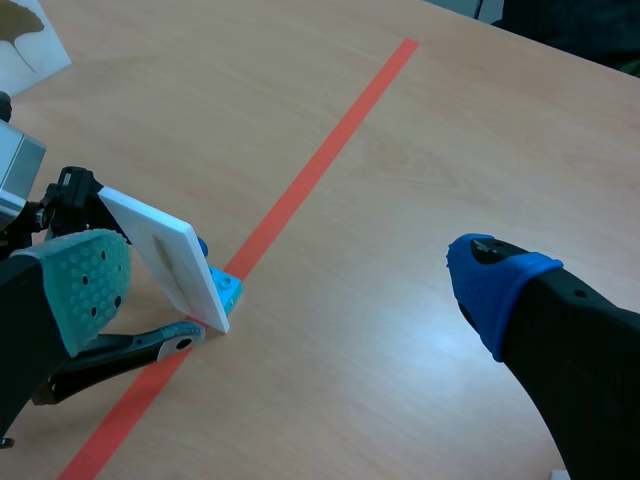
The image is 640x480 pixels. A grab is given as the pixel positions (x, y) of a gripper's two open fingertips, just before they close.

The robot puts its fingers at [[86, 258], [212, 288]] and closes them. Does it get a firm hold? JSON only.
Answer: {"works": false, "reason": "slips"}

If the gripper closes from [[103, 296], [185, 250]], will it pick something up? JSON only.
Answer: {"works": false, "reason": "finger_hits_object"}

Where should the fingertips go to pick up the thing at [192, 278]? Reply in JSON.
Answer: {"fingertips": [[136, 290], [178, 194]]}

